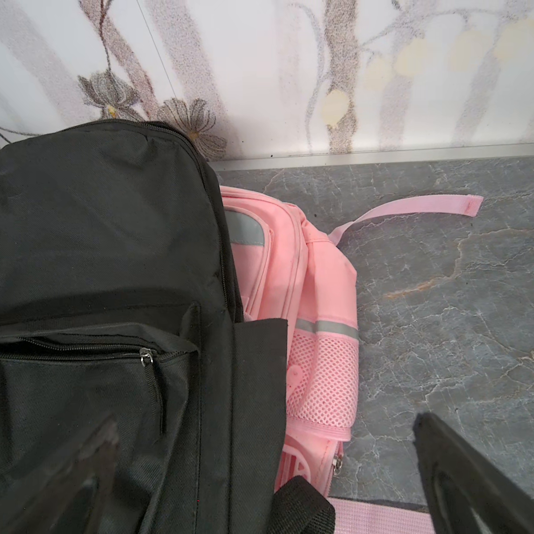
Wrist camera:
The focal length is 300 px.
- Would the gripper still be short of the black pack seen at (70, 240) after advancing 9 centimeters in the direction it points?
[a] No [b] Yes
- [b] Yes
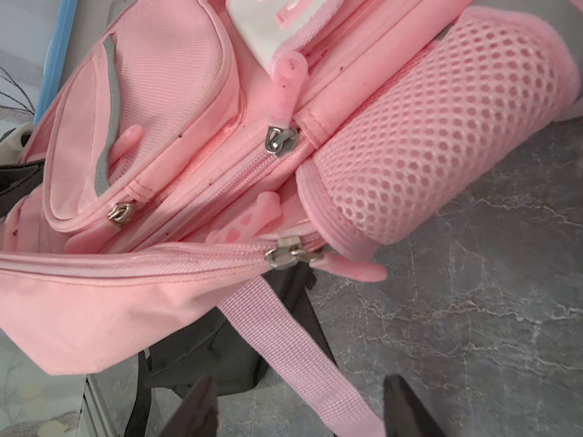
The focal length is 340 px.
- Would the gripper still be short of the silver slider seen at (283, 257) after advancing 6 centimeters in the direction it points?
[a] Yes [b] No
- [b] No
